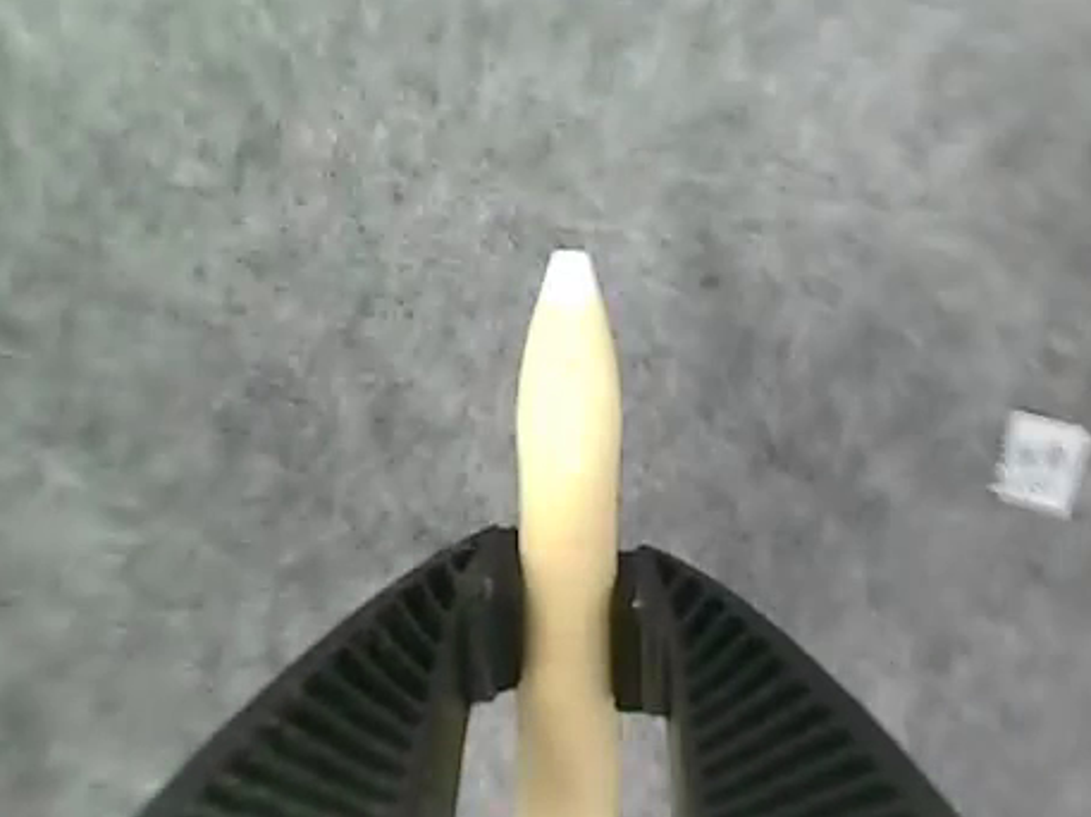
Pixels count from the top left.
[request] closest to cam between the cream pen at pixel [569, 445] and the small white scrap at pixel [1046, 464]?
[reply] the cream pen
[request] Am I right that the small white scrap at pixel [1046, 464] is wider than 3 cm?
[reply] No.
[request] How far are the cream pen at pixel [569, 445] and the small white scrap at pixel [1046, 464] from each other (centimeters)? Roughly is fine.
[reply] Approximately 8 cm.
